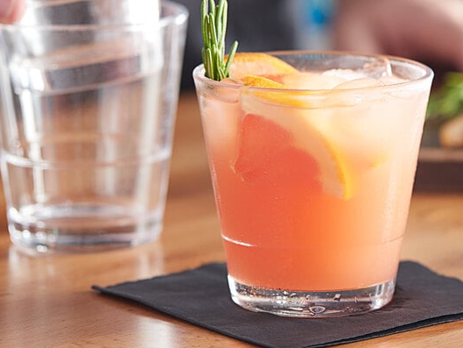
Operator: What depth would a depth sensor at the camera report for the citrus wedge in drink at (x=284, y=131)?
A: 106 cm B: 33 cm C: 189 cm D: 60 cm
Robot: D
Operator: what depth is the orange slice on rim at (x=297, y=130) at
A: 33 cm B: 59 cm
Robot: B
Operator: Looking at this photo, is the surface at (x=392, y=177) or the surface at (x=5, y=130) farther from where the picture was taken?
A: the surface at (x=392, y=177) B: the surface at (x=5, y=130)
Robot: B
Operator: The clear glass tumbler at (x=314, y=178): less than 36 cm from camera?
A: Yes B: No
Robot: B
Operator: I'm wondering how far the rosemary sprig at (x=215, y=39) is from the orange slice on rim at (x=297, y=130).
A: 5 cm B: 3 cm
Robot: A
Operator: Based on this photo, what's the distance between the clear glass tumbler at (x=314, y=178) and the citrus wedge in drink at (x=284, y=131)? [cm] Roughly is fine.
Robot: 2 cm
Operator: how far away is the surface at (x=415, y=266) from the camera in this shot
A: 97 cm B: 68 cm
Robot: B
